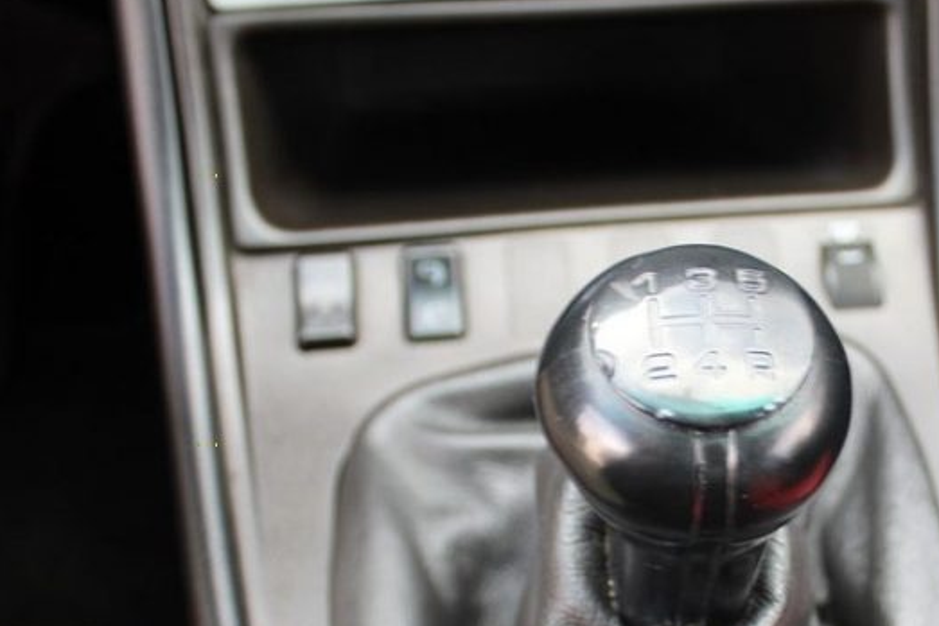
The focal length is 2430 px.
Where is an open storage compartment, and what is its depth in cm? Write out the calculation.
Location: (561, 110)
Edges: (232, 126), (900, 88)
Apparent size = √((900 − 232)² + (126 − 88)²) = 669 px
Real size ≈ 18.6 cm
Distance = focal length × real size / apparent size = 2430 × 18.6 / 669 = 67.6 cm
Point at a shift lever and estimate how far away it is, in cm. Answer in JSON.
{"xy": [693, 422], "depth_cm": 46.7}
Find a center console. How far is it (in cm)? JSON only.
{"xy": [428, 311], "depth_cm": 65.4}
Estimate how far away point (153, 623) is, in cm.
86.1
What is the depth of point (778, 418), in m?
0.468
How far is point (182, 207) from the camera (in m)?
0.652
